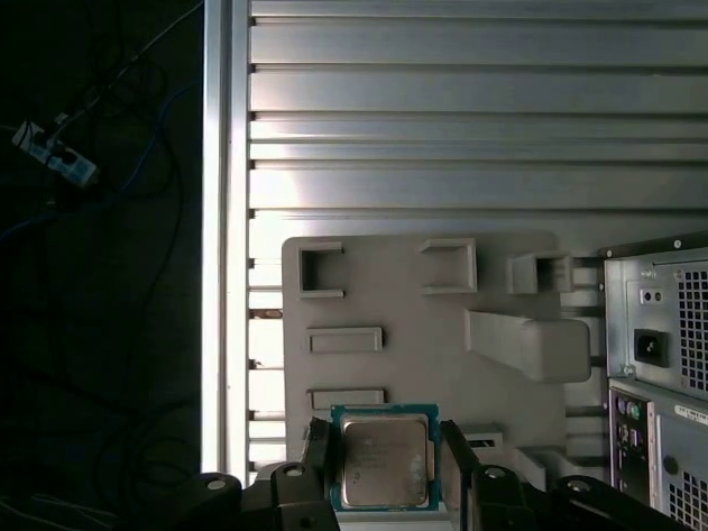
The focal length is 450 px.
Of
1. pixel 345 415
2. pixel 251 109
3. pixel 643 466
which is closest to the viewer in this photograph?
pixel 345 415

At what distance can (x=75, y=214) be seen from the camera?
1173 millimetres

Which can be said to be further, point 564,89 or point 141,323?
point 141,323

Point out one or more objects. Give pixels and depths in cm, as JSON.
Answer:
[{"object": "cpu", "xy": [385, 461], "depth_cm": 13.9}, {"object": "grey parts holder", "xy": [444, 332], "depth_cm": 34.2}, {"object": "ribbed metal table", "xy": [444, 108], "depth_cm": 36.0}]

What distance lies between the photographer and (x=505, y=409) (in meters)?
0.341

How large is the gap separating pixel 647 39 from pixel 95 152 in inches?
49.18

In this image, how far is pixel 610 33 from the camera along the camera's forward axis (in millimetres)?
363

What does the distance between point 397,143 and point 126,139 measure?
108.0cm

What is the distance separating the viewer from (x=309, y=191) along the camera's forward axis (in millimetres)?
356

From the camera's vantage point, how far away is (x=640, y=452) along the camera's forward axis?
302 millimetres

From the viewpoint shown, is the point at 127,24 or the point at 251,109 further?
the point at 127,24

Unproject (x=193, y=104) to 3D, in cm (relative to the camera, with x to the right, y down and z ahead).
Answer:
(-43.2, -43.2, 119.5)

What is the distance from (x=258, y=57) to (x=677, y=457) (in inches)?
16.09

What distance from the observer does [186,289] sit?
1.169 m

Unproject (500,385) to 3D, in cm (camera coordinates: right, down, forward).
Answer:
(11.4, 9.3, 34.2)

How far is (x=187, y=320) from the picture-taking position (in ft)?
3.819

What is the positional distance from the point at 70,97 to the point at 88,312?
0.585 meters

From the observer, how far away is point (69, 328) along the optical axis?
1156mm
